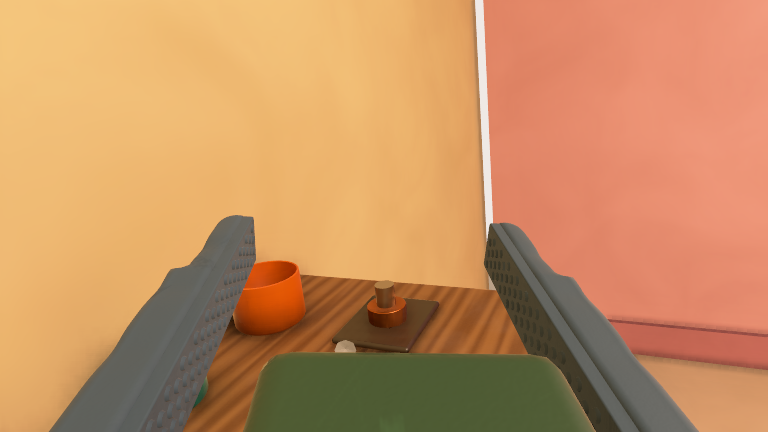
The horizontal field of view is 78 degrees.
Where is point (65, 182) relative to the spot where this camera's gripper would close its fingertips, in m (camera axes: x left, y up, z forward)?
(0.269, 0.038, 0.241)

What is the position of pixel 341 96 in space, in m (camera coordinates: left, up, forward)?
(0.075, 0.210, 0.842)

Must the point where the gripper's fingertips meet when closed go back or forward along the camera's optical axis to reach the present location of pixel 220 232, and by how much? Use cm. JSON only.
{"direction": "back", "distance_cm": 2.1}

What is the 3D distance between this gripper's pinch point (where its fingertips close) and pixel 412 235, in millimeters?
1011

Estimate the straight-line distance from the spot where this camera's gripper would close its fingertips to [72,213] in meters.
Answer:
0.364

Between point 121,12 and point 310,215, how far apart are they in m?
0.384

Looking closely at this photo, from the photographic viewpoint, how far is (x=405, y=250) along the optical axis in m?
1.135

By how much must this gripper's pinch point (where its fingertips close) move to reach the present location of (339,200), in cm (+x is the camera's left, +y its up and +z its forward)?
(7.4, 3.6, 67.4)

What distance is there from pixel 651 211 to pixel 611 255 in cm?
20.1

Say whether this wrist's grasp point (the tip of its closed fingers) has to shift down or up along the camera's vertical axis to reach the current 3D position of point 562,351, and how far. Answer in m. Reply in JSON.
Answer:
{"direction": "down", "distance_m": 0.021}

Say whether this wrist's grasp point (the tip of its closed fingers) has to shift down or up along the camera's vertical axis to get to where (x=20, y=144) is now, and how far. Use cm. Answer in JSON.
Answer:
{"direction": "up", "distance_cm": 6.5}

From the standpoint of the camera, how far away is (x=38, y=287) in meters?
0.391

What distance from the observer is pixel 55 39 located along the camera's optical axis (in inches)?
15.74

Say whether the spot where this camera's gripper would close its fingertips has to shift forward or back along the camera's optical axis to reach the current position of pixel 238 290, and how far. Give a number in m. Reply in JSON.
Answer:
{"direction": "back", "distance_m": 0.028}

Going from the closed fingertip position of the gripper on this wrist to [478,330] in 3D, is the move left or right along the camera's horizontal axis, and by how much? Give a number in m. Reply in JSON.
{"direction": "right", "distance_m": 0.106}

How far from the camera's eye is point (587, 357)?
10.1 centimetres

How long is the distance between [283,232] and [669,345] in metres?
1.570

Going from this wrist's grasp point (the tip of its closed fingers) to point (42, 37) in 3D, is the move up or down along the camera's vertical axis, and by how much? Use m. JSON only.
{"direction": "up", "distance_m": 0.155}

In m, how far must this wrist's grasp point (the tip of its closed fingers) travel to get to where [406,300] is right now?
0.426

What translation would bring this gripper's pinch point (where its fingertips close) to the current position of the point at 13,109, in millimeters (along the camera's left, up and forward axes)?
(284, 92, 204)
